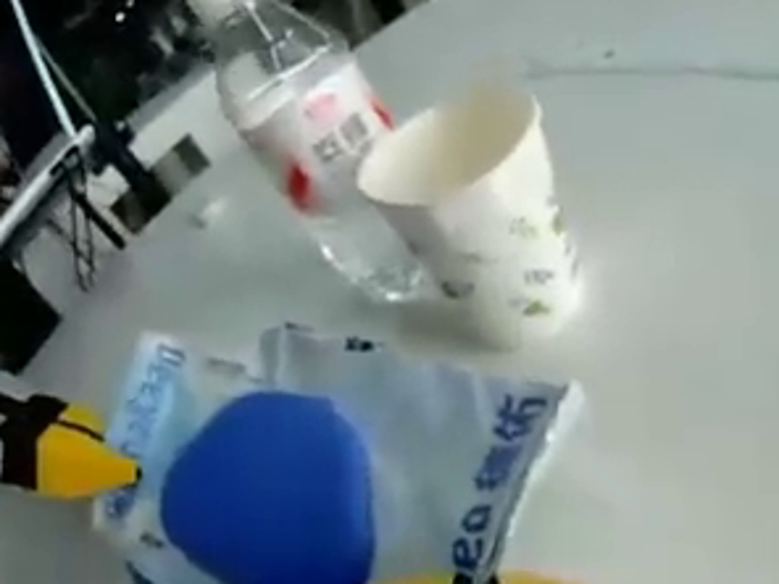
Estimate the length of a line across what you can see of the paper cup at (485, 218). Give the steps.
Physical size ≈ 9.8 cm
Edge pixels: (432, 112), (544, 335)
Size in pixels = √((544 − 432)² + (335 − 112)²) = 250 px
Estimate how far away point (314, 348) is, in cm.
19.9
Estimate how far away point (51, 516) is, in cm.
28.9
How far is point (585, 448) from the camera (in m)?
0.175
